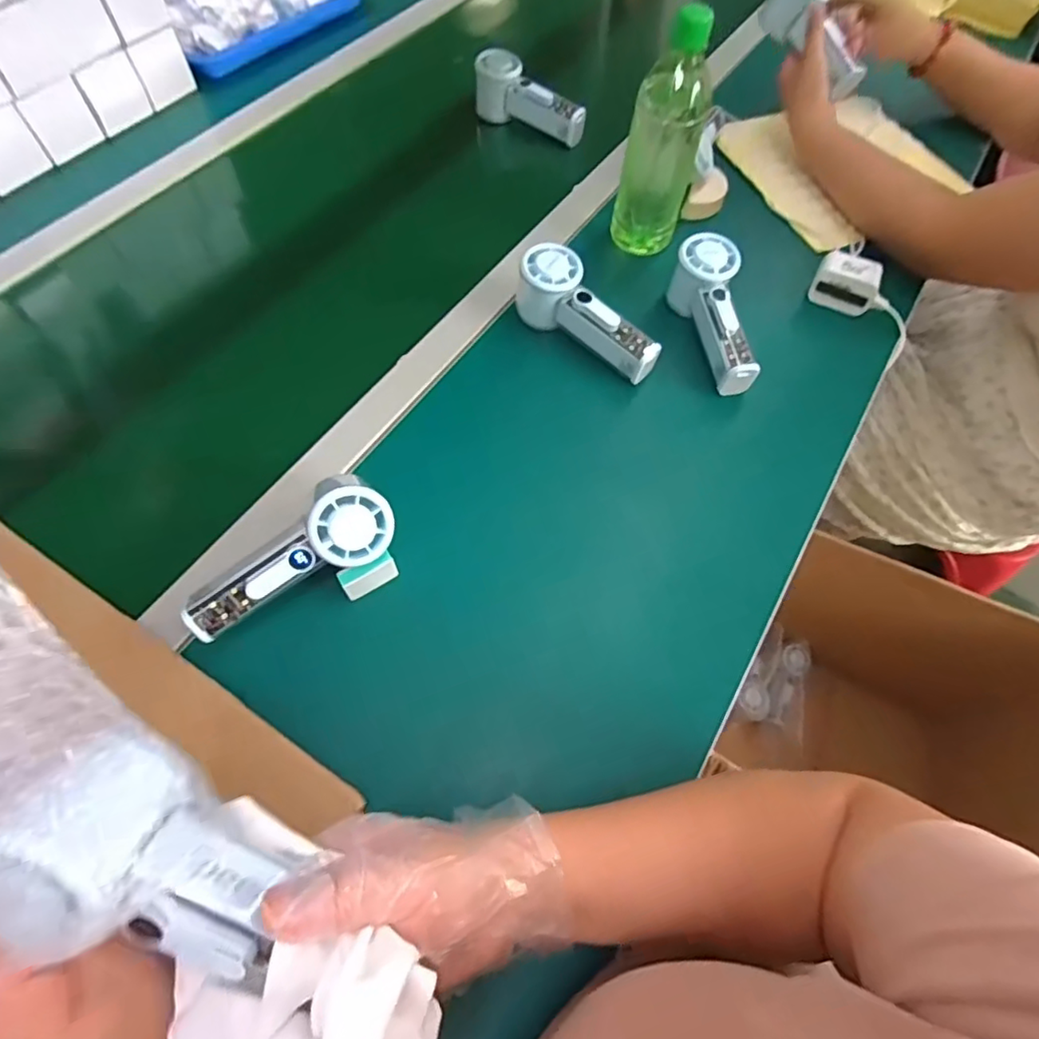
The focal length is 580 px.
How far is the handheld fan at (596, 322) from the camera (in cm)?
55.3
